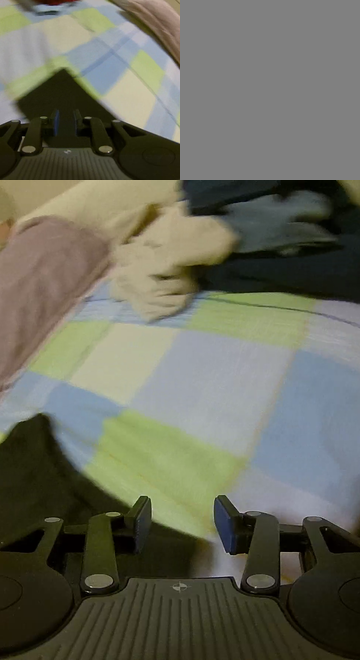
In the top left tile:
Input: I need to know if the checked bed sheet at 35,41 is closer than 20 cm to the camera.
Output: no
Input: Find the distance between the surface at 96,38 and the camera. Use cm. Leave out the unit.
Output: 42.8
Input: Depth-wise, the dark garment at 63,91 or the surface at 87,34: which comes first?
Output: dark garment at 63,91
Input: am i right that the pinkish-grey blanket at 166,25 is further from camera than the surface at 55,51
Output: yes
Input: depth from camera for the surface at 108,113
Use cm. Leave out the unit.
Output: 30.0
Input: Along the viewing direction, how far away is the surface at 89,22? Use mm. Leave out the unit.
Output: 459
